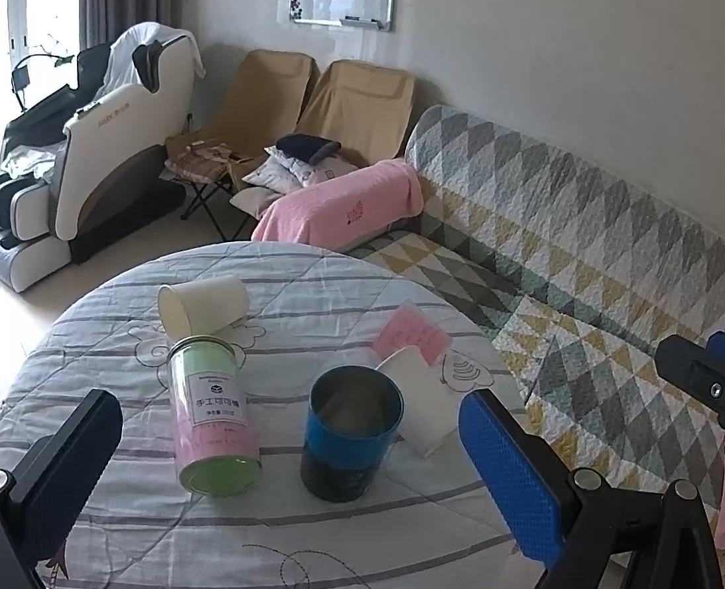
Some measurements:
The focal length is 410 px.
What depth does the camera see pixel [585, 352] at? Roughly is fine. 1061 mm
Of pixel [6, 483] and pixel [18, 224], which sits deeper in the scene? pixel [18, 224]
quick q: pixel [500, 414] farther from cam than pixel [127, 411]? no
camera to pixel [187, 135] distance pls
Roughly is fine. 1886 mm
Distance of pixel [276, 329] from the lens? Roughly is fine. 470 mm
